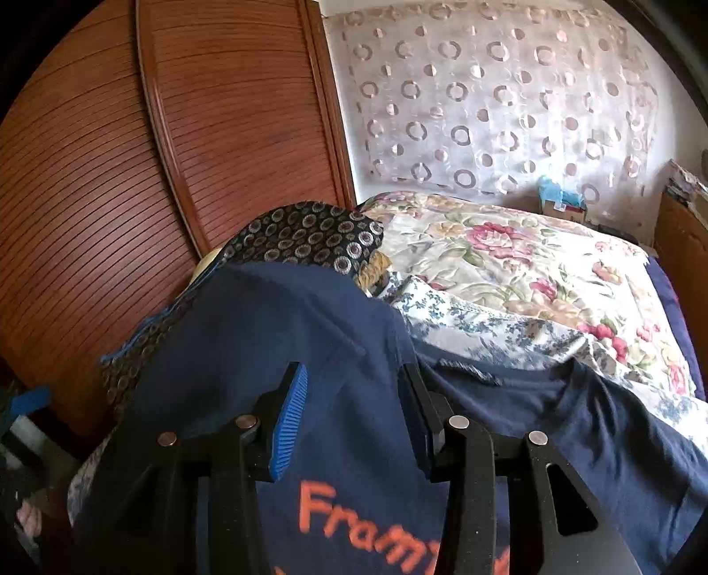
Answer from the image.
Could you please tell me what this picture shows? A pair of black grippers is in front of a dark navy T-shirt in a bedroom, with a bed and a wooden wardrobe behind it.
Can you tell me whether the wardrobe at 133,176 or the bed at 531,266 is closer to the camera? Looking at the wardrobe at 133,176 and the bed at 531,266, what sits nearer the lens is the wardrobe.
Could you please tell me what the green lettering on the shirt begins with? The lettering is actually orange, and it begins with "Fram".
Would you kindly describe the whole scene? This is a bedroom seen from behind two black grippers, with a navy T-shirt spread out in front of them. Behind it is a bed with floral bedding, and a reddish-brown wooden wardrobe stands on the left. A pale curtain patterned with circles and rings hangs at the back.
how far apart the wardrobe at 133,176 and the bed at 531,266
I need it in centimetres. The segment joining the wardrobe at 133,176 and the bed at 531,266 has a length of 119.4 centimeters.
